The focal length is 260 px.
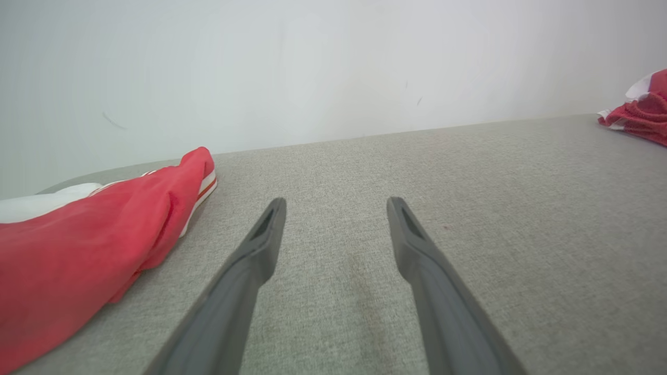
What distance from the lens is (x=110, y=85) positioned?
39.0 cm

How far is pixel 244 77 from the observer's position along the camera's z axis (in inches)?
16.68

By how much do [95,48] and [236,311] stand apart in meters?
0.504

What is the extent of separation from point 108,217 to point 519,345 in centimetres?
23.2

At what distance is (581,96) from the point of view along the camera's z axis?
573 mm

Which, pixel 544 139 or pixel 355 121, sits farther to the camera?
pixel 355 121

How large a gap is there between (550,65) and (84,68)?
864 mm

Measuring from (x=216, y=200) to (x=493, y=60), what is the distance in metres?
0.563

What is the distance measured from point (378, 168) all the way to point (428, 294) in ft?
0.620

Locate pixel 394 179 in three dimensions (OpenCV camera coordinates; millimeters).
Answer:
(57, -1, 229)

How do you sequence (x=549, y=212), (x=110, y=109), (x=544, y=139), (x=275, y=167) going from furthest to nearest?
(x=110, y=109) > (x=544, y=139) > (x=275, y=167) > (x=549, y=212)

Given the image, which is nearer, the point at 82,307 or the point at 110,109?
the point at 82,307

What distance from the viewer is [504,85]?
0.523 m

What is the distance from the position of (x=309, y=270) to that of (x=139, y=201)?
12.0 cm

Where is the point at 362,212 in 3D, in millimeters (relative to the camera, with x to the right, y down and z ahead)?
(23, 24, 191)

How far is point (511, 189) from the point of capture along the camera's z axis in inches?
8.17

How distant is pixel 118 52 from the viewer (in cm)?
37.3

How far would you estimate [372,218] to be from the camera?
18.5 centimetres

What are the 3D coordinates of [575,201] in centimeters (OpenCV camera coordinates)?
(19.3, 1.7, 19.2)

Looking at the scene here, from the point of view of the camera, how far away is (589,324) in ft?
0.382

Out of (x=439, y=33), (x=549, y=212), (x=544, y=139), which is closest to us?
(x=549, y=212)

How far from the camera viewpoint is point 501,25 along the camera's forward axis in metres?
0.462

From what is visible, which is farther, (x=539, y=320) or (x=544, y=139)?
(x=544, y=139)
